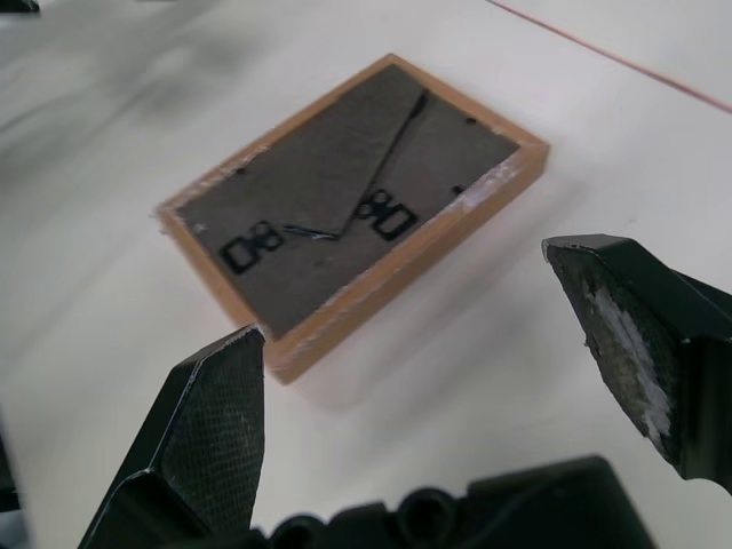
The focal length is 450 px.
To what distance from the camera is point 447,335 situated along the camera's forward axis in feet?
0.618

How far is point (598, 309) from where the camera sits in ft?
0.271

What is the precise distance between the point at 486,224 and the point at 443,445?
102mm

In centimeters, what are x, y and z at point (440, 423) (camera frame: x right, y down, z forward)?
(3.1, 5.7, 17.3)

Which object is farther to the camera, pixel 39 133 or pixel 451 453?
pixel 39 133

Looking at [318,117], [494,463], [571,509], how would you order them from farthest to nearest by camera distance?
[318,117]
[494,463]
[571,509]

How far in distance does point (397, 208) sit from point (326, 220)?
1.30 inches

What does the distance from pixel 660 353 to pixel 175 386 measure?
7.6 centimetres

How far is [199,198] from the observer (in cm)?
23.3

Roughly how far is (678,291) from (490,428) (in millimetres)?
116

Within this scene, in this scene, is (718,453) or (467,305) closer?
(718,453)

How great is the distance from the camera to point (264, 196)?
22.5cm

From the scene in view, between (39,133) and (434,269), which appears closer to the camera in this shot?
(434,269)

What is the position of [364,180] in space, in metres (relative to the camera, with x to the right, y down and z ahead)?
(0.002, -0.045, 0.217)

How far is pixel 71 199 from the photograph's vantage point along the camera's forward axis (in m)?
0.284

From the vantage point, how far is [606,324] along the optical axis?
0.080m

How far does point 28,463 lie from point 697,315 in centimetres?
26.0

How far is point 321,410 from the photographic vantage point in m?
0.182

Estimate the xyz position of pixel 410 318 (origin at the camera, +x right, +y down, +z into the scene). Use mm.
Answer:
(22, 19, 195)

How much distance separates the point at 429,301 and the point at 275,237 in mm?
76

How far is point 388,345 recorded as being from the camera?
0.628 feet

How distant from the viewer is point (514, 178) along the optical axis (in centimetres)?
20.7

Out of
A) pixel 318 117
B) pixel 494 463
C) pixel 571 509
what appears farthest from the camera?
pixel 318 117
